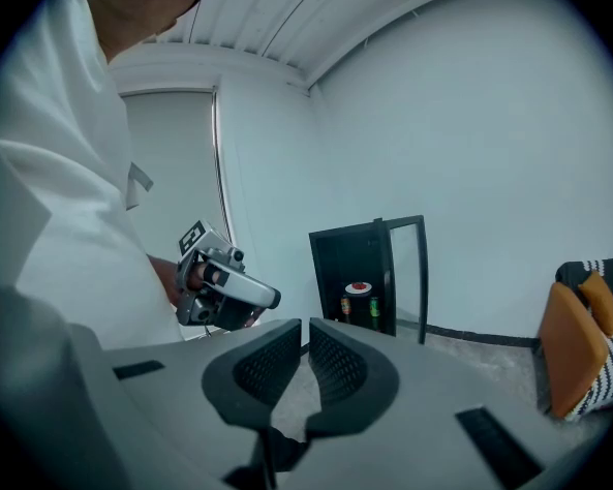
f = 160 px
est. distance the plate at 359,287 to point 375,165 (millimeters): 986
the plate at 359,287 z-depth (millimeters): 888
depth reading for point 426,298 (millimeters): 791
